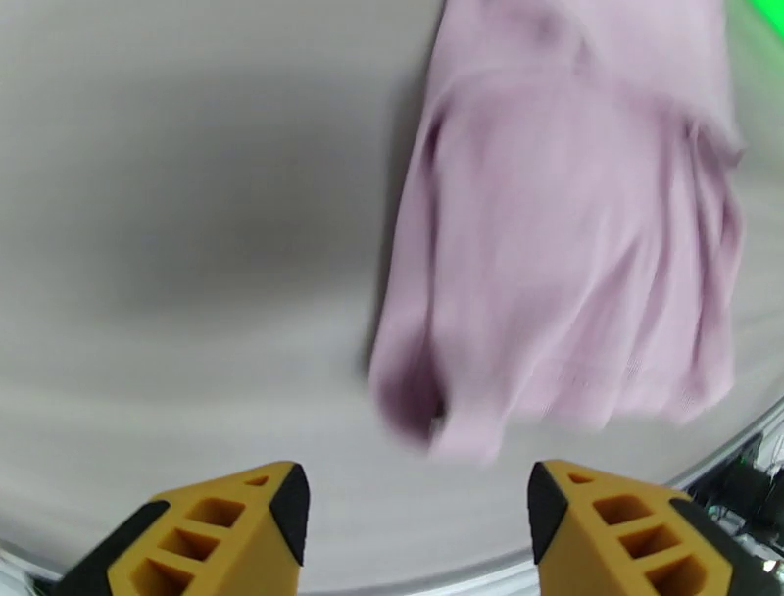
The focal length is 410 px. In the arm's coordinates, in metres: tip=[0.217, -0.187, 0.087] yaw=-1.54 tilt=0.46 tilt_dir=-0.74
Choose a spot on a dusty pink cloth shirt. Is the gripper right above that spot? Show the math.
Dusty pink cloth shirt: pixel (568, 245)
Spot straight below the gripper: (347, 377)
Gap right in the image: about 0.107 m
Gap up in the image: about 0.053 m
Image right, in the arm's axes = (cos(yaw), sin(yaw)) = (cos(-1.54), sin(-1.54)) = (0.031, -1.000)
Image up, in the arm's axes = (-sin(yaw), cos(yaw)) = (1.000, 0.031)
Move = gap right * image right + gap up * image up = 0.107 * (0.031, -1.000) + 0.053 * (1.000, 0.031) = (0.056, -0.105) m
New position = tip + move = (0.217, -0.187) + (0.056, -0.105) = (0.273, -0.292) m
Distance to move = sqrt(0.056^2 + (-0.105)^2) = 0.119 m
Lined up (within 0.02 m)? 0.119 >= 0.02, so no
